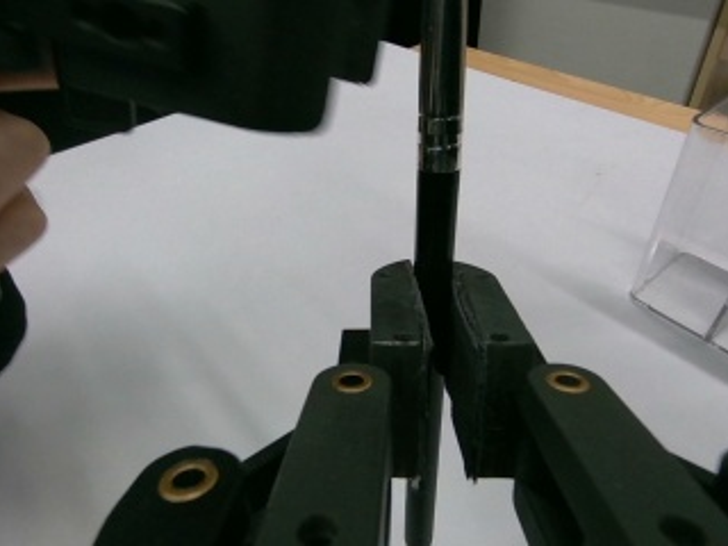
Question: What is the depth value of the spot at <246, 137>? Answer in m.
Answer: 0.438 m or so.

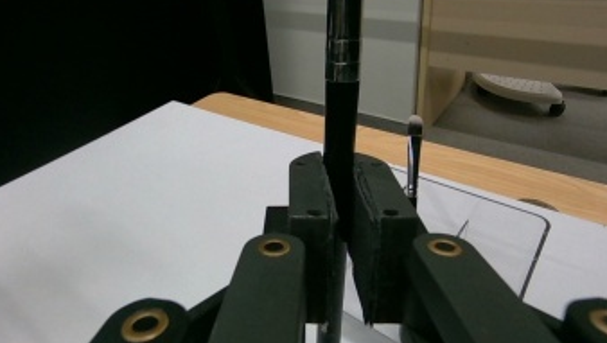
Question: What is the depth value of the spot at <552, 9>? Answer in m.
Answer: 1.143 m or so.

